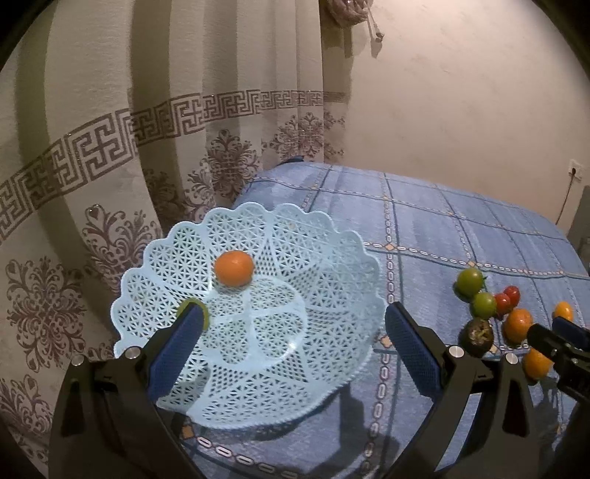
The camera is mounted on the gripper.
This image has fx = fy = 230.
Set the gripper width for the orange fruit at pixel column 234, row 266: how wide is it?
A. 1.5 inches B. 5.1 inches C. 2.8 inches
A
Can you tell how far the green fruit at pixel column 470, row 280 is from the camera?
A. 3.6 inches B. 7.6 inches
B
